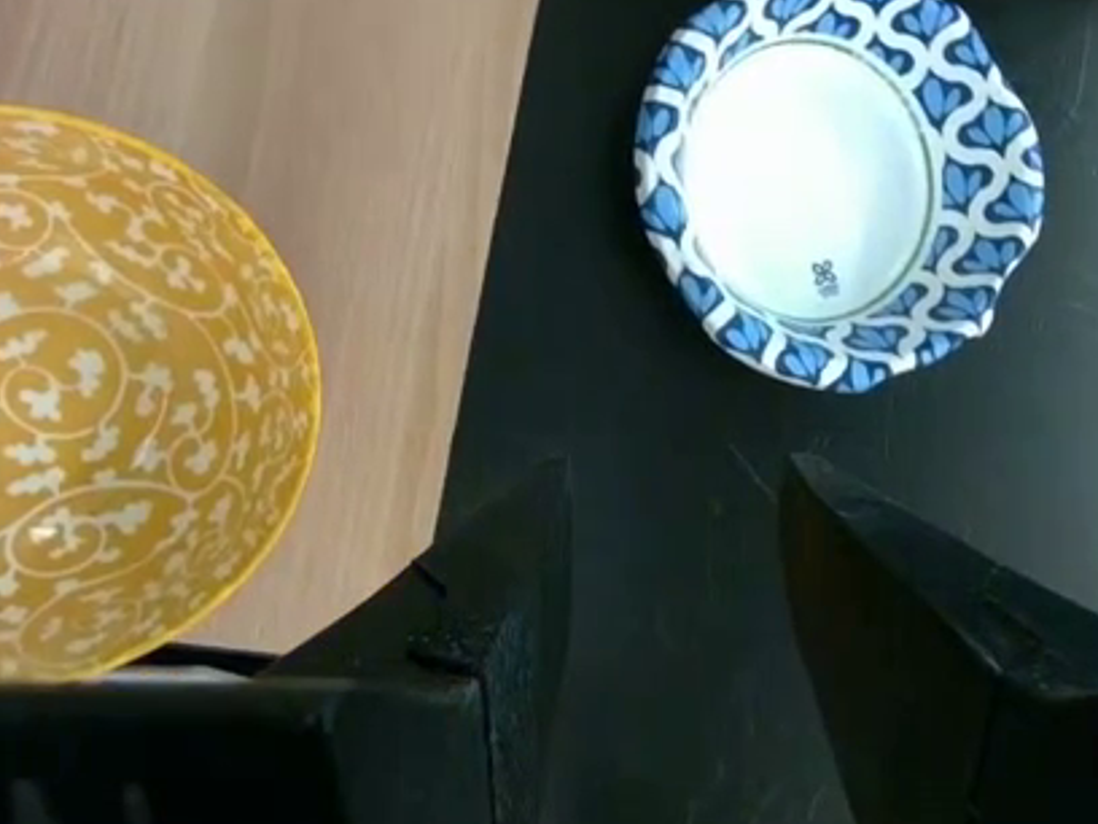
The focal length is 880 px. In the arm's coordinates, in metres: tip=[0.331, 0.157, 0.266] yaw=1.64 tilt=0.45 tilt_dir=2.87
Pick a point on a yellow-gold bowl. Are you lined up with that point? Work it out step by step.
Yellow-gold bowl: at (1, 386)
Where the gripper would land: (545, 439)
Offset right in the picture ≈ -0.142 m
Offset up in the picture ≈ 0.018 m
Picture right, in the arm's axes = (cos(yaw), sin(yaw)) = (cos(1.64), sin(1.64)) = (-0.069, 0.998)
Picture up, in the arm's axes = (-sin(yaw), cos(yaw)) = (-0.998, -0.069)
Move = offset right × picture right + offset up × picture up = -0.142 × (-0.069, 0.998) + 0.018 × (-0.998, -0.069) = (-0.008, -0.143) m
Target = tip + move = (0.331, 0.157) + (-0.008, -0.143) = (0.323, 0.014) m
Length of the move = √((-0.008)² + (-0.143)²) = 0.143 m
Lined up (within 0.02 m)? 0.143 ≥ 0.02, so no
